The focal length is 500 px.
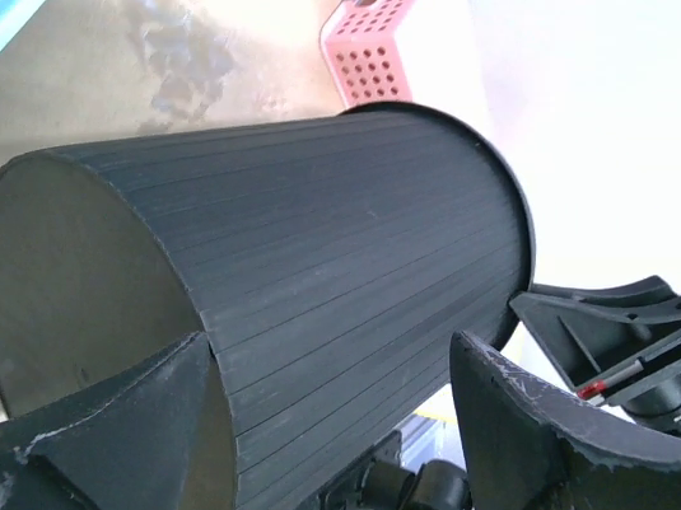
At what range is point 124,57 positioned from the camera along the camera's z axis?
1.074 ft

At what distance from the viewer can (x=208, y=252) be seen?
177 millimetres

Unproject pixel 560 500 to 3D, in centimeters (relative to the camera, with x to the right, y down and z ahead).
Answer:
(3.2, 3.5, 6.9)

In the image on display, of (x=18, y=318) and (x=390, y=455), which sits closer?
(x=18, y=318)

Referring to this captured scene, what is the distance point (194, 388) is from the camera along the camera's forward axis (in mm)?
129

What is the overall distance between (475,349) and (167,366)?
0.241 feet

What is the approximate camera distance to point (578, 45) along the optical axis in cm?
73.1

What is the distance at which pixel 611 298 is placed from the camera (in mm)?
360

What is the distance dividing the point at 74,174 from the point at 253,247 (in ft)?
0.233

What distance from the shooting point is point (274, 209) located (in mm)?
208

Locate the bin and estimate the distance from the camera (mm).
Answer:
(326,204), 230 mm

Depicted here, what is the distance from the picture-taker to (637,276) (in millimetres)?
711

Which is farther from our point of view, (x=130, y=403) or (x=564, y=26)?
(x=564, y=26)

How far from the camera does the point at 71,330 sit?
217mm

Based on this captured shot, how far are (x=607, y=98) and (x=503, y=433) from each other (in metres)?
0.768

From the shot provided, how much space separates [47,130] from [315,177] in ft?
0.562

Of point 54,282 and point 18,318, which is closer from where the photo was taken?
point 54,282

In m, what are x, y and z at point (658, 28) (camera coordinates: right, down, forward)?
(0.446, -0.318, 0.674)
